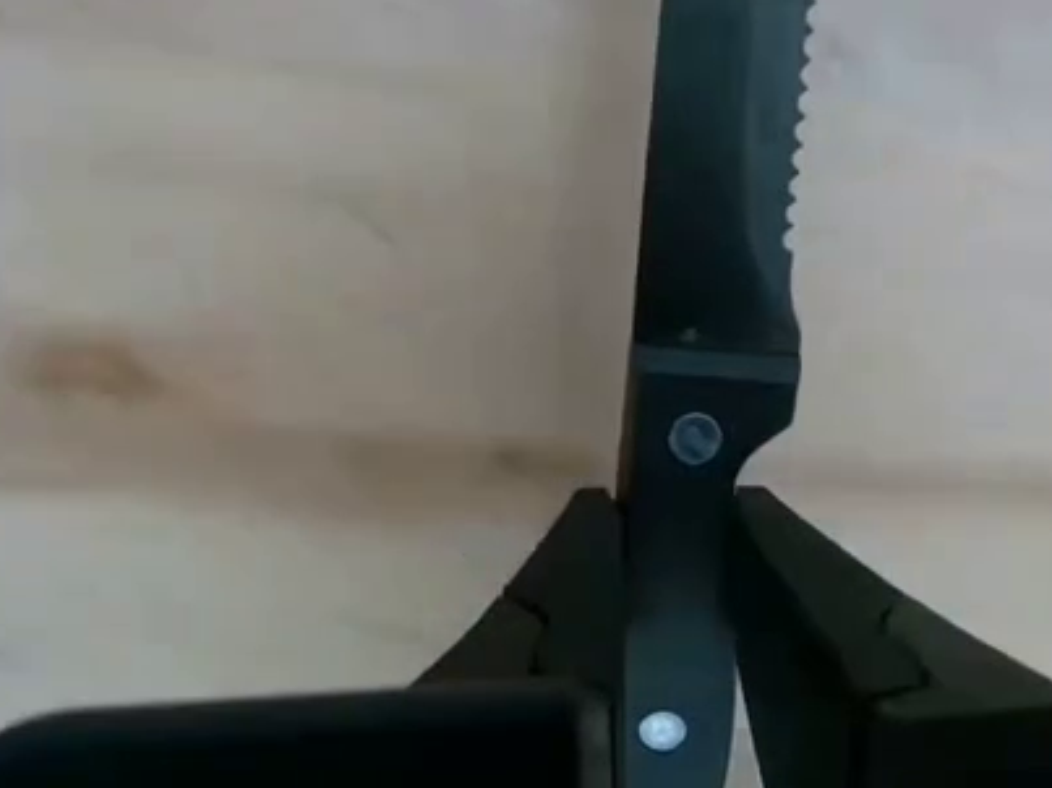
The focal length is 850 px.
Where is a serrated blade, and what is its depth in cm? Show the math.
Location: (713, 272)
Opposite edges: (652, 117), (796, 124)
Apparent size = √((796 − 652)² + (124 − 117)²) = 144 px
True size ≈ 1.7 cm
Depth = focal length × true size ÷ apparent size = 850 × 1.7 ÷ 144 = 10.0 cm
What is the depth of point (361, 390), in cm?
12.1
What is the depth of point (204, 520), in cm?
12.0
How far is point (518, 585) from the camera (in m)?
0.078
